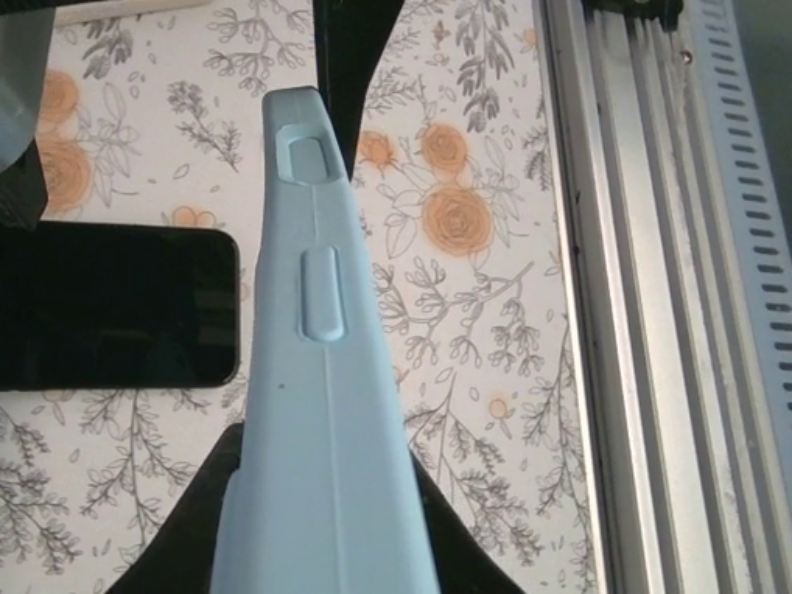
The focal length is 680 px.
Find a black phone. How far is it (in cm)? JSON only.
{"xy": [64, 305], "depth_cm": 28.3}
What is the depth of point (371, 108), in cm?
36.1
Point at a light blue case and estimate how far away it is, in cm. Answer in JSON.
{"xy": [321, 532], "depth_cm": 5.1}
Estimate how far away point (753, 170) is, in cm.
40.9
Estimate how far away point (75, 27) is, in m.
0.334
